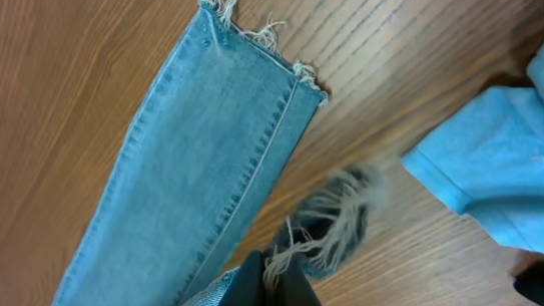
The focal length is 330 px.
Compare the depth of point (99,244) and point (453,42); which is closer to the camera?

Going with point (453,42).

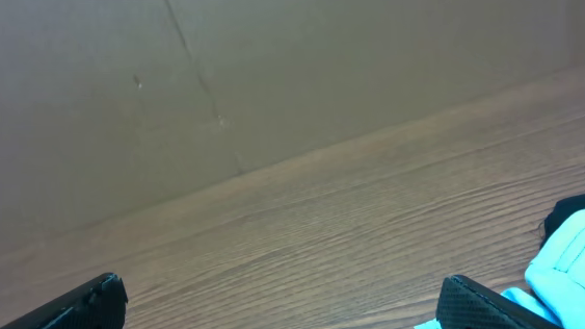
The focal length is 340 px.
Compare the depth of point (346,41) and point (311,204); which is closer to the camera?

Going with point (311,204).

